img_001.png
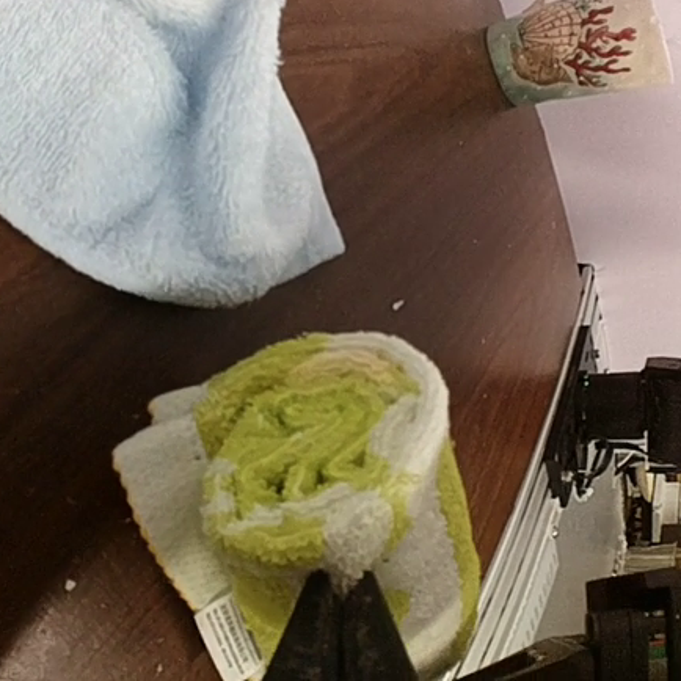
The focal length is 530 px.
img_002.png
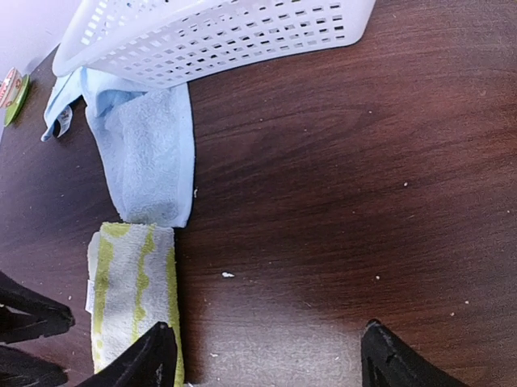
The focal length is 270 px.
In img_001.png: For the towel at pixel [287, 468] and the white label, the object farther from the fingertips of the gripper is the white label.
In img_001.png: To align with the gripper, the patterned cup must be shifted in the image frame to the left.
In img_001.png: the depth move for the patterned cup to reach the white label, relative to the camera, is closer
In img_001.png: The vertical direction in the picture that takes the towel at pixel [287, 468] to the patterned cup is up.
